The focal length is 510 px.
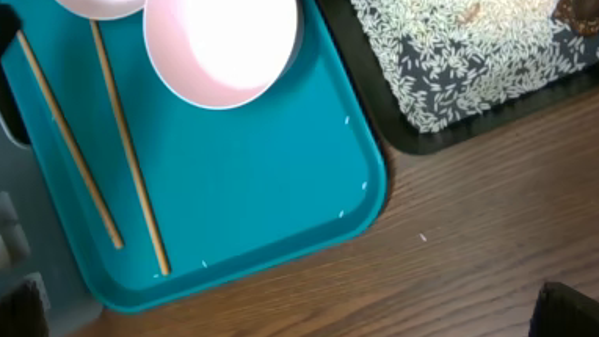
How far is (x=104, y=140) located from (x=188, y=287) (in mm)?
149

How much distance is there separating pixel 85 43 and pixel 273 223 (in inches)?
9.14

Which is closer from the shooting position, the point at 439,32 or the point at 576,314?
the point at 576,314

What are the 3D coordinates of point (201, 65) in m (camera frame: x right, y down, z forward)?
(-0.074, -0.078, 0.377)

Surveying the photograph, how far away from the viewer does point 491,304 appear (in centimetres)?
35.4

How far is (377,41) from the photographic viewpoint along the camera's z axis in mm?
345

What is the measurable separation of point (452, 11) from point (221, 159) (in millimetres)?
204

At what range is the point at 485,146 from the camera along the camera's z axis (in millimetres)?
336

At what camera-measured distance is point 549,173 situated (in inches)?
12.79

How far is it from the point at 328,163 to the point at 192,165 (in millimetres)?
118

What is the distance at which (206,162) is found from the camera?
0.41 metres

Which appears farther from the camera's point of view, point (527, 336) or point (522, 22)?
point (527, 336)

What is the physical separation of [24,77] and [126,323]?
250mm

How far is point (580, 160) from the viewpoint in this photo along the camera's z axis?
31.7 centimetres

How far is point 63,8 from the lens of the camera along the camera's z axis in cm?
44.1

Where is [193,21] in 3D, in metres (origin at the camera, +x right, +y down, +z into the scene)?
(-0.079, -0.110, 0.371)

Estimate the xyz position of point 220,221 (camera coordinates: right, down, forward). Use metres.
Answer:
(-0.065, 0.043, 0.419)

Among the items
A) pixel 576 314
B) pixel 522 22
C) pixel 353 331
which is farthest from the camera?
pixel 353 331

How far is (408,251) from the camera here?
0.37 metres

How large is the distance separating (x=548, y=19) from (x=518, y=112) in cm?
5.9

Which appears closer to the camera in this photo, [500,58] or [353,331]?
[500,58]

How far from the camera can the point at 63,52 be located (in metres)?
0.45

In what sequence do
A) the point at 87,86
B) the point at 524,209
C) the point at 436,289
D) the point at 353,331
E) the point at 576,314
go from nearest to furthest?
the point at 576,314, the point at 524,209, the point at 436,289, the point at 353,331, the point at 87,86
